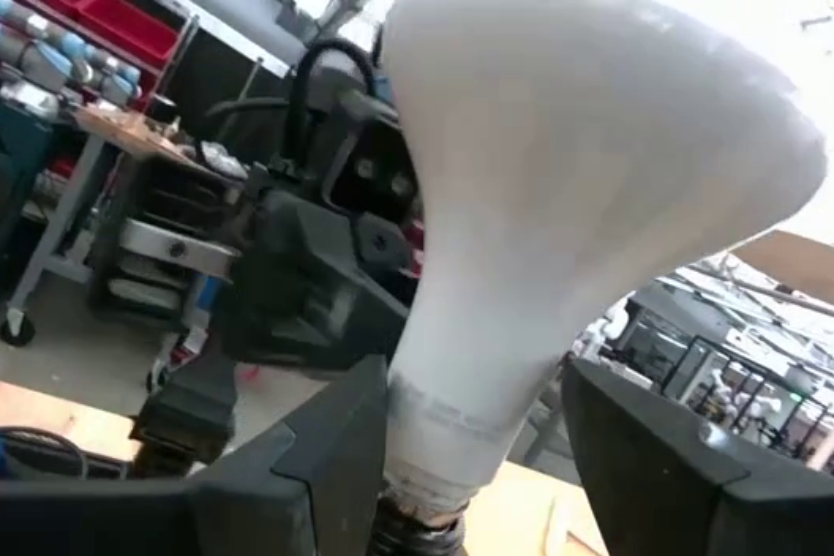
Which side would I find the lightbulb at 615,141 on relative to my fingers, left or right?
Easy: right.
